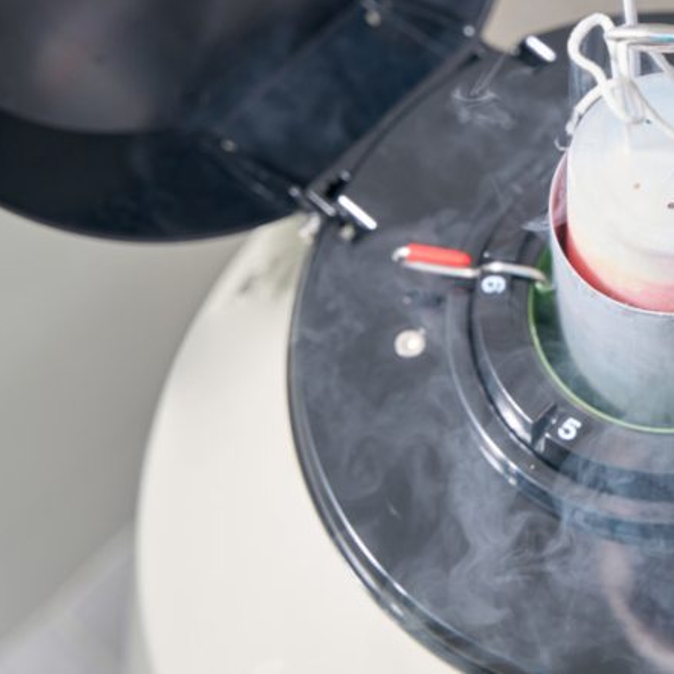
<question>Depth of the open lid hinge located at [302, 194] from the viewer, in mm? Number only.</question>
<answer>723</answer>
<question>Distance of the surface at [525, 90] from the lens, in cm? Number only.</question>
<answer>72.8</answer>
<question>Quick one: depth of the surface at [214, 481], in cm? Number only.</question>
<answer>70.9</answer>
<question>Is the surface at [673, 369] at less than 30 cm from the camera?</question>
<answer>no</answer>
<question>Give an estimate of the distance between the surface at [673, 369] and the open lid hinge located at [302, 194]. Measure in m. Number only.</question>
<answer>0.156</answer>
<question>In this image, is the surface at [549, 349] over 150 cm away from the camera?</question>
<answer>no</answer>
